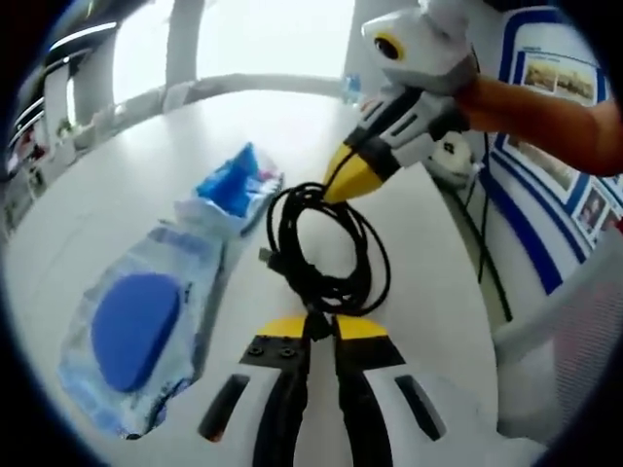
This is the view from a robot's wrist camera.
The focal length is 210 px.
(1) the depth at the surface at (216, 325) (cm)? Roughly is fine. Just the number.
Solution: 13
(2) Determine whether the surface at (248, 313) or the surface at (262, 92) is closer to the camera.
Solution: surface at (248, 313)
(3) The surface at (230, 89) is further than the surface at (231, 212) by how much (cm)? Roughly is fine. Just the number.
Solution: 158
(4) Camera-to-surface at (312, 59) range (cm)? Roughly is fine. Just the number.
Solution: 155
(5) how far is it the surface at (223, 290) to the surface at (312, 59)
(Unit: cm) Roughly is fine. Just the number.
Solution: 223
(6) Give me the range from the camera to the surface at (223, 290). (Unit: cm) Roughly is fine. Just the number.
Solution: 15
(7) How far from the surface at (216, 325) is the surface at (262, 92) (cm)? Roughly is fine. Just the number.
Solution: 155
(8) Find the real distance, not the image one, between the surface at (230, 89) and the surface at (248, 313). (Unit: cm) Roughly is fine. Just the number.
Solution: 253
